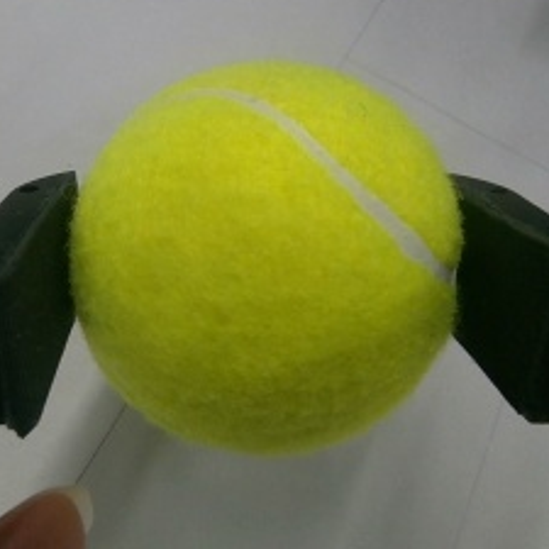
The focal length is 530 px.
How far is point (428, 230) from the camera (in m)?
0.09
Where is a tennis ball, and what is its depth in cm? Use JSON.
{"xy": [267, 235], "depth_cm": 7.8}
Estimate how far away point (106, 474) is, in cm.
13.0
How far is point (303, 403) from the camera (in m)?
0.08
